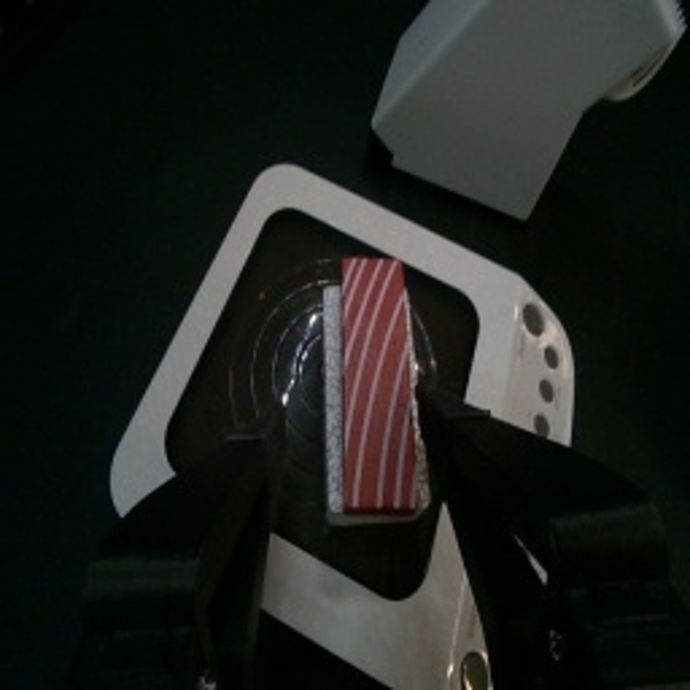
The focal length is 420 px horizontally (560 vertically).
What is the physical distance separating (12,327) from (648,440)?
0.27 metres

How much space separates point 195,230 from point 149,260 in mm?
22

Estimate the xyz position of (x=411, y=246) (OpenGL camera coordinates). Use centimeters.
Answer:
(2.8, 3.3, -18.6)

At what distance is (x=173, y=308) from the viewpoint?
0.581 feet

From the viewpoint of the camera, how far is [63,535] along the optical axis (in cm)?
14.7

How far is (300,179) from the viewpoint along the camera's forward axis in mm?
194

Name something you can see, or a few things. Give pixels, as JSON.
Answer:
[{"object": "white kitchen scale", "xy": [179, 405]}]

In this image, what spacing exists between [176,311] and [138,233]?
1.41 inches

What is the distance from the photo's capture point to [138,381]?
166mm

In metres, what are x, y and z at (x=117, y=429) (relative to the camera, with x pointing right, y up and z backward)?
(-0.087, -0.023, -0.160)

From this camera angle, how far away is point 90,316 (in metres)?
0.17

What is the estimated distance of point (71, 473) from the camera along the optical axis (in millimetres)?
154

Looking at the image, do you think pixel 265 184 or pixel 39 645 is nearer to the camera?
pixel 39 645

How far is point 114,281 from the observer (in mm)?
179

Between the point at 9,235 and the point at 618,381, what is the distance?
271 mm

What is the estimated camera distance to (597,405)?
7.09 inches
